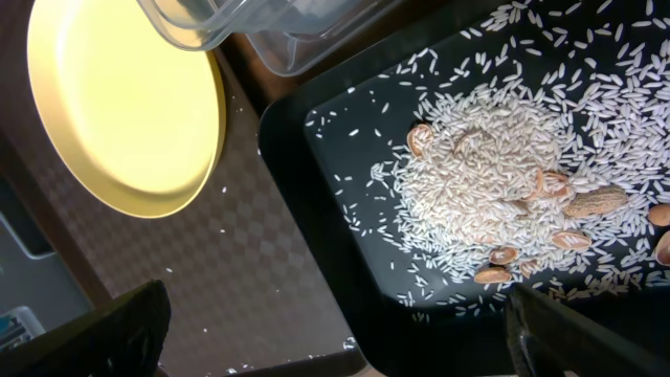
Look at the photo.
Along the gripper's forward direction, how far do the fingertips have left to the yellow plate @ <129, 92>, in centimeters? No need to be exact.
About 20 centimeters along the axis.
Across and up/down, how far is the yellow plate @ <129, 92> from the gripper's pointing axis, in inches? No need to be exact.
It's 6 inches to the left and 1 inch up in the gripper's frame.
